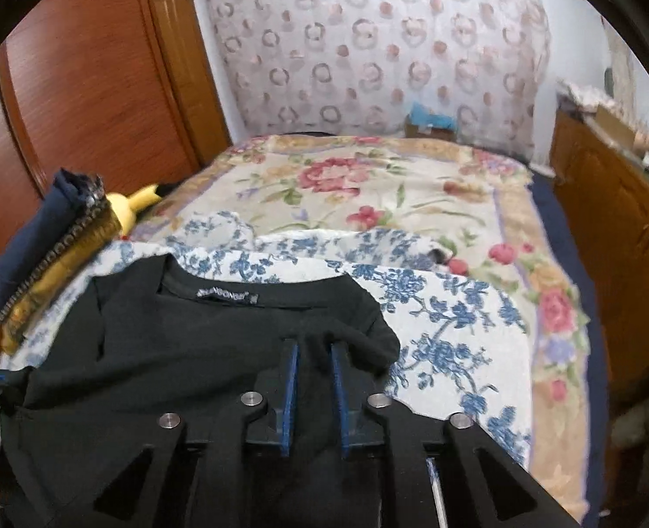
Input: What is the true 3D distance from the blue-flowered sheet at [452, 338] to the spot at pixel [326, 191]? Use a full sentence.
Output: Measured point to point, the blue-flowered sheet at [452, 338] and the spot at pixel [326, 191] are 0.746 m apart.
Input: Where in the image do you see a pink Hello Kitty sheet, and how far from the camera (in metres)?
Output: I can't spot any pink Hello Kitty sheet.
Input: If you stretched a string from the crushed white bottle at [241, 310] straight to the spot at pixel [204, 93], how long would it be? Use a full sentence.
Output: The camera can't see the crushed white bottle from here.
Input: What's the camera depth reading for the bed at [365, 185]? Use a full sentence.
Output: The bed at [365, 185] appears at a camera distance of 0.851 m.
